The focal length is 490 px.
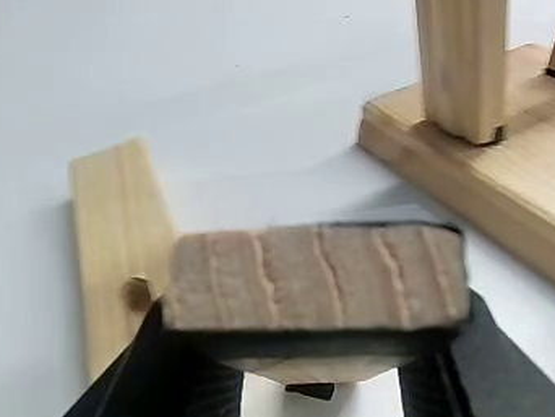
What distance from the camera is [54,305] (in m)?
0.182

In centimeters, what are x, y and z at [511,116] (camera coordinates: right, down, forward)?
(11.6, -4.5, 24.1)

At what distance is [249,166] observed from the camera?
9.94 inches

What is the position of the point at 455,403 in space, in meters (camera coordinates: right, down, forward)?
(0.022, 0.024, 0.059)

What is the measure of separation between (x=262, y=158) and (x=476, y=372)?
0.205 metres

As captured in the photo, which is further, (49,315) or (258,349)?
(49,315)

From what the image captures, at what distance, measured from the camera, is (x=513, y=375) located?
0.061 m

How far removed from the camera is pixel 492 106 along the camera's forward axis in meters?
0.210

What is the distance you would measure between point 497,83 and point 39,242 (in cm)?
20.1

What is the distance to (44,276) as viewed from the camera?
0.194 meters

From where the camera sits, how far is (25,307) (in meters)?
0.182

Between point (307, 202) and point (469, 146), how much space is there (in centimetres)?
7.7

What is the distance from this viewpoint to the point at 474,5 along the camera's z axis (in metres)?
0.183

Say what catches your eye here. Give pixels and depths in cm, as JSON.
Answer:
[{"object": "short crossbar", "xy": [317, 281], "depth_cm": 5.6}]

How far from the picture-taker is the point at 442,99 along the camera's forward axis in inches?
8.71

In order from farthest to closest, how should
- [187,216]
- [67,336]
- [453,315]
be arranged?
[187,216], [67,336], [453,315]

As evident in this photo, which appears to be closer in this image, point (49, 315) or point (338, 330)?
point (338, 330)

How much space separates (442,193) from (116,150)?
0.150 meters
